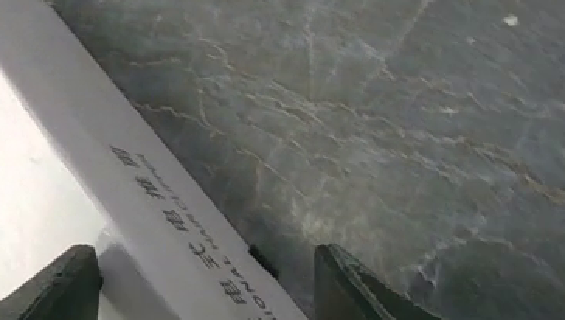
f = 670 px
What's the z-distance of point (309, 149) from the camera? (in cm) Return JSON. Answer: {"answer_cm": 19.7}
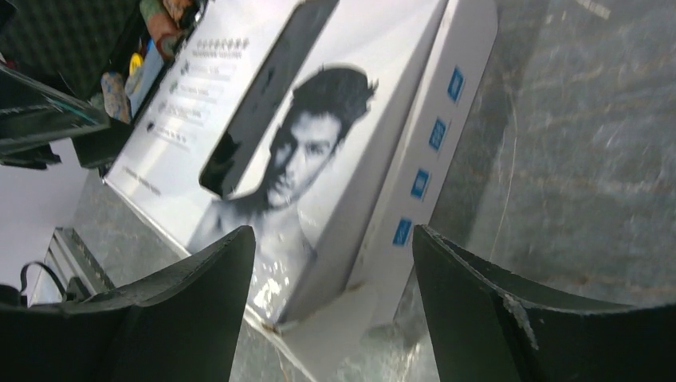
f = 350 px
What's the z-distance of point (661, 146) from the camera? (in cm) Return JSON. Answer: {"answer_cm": 15.8}
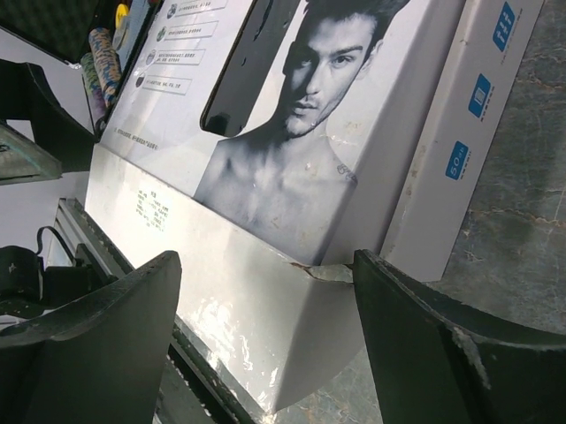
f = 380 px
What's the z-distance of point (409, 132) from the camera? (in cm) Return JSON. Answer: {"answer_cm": 14.7}
